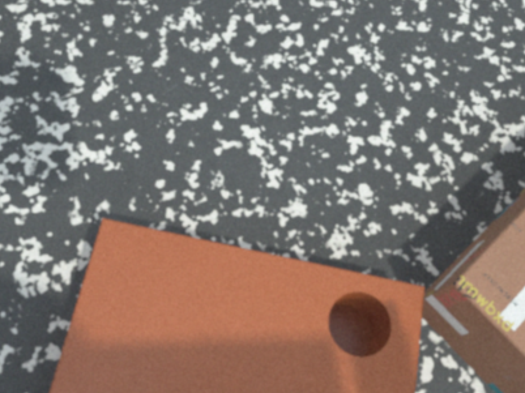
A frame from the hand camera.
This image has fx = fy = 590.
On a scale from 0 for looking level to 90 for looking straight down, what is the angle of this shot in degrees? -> 68°.
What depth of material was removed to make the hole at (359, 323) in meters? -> 0.023 metres.
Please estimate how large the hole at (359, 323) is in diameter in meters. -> 0.021 metres.
